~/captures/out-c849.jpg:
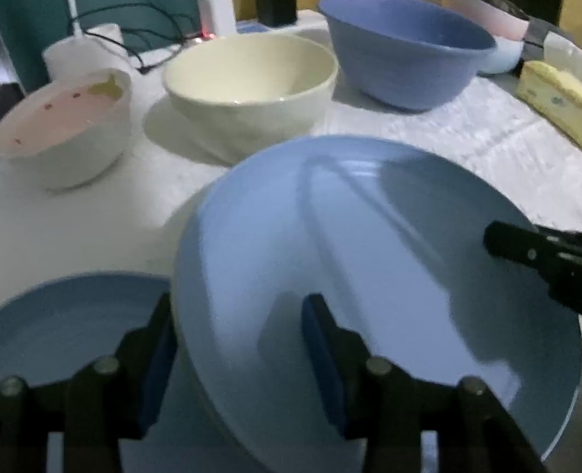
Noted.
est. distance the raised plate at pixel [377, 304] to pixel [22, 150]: 11 inches
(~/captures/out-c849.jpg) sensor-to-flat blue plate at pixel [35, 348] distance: 5 inches
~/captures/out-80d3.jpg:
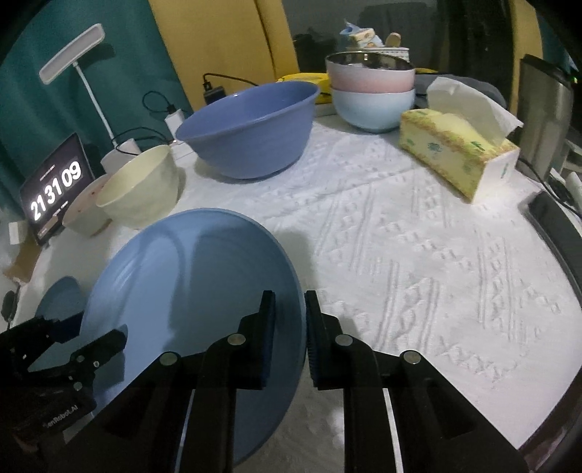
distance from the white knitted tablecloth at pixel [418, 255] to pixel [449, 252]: 1 inch
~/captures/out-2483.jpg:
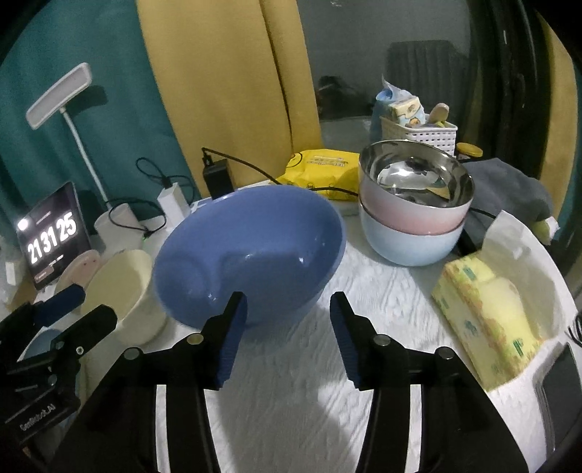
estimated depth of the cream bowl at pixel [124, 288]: 9 inches
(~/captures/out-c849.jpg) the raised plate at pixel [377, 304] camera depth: 6 inches
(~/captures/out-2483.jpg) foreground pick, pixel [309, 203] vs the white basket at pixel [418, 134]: pixel [309, 203]
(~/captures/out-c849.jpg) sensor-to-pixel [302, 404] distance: 4 inches
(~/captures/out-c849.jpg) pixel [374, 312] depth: 6 inches
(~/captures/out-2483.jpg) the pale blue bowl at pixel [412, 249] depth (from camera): 7 inches
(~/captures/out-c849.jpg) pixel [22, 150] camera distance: 8 inches
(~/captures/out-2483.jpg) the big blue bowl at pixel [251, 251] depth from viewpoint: 10 inches
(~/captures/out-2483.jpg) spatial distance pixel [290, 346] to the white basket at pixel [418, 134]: 12 inches
